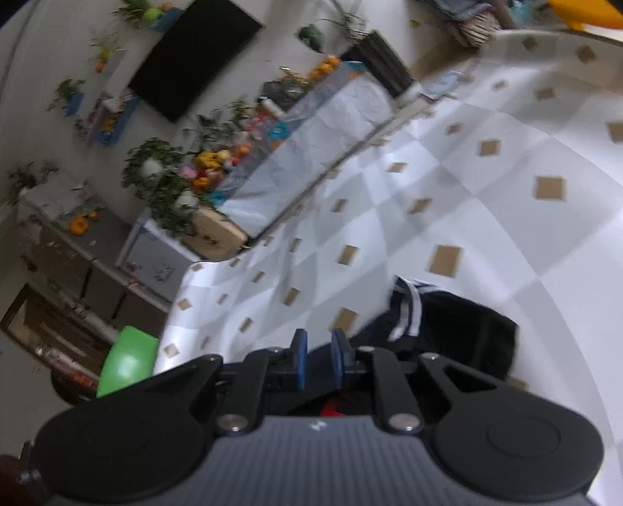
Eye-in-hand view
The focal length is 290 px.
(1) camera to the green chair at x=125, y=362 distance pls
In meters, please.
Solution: The green chair at x=125, y=362 sits about 0.743 meters away.
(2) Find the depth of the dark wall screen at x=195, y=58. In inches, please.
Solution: Maybe 53.3 inches.
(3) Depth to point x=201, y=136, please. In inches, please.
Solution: 67.9 inches.
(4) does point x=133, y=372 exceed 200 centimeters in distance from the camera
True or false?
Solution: false
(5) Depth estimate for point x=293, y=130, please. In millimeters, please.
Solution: Roughly 1484 millimeters from the viewpoint.
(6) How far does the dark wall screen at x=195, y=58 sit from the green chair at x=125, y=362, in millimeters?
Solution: Roughly 1746 millimeters in a straight line.
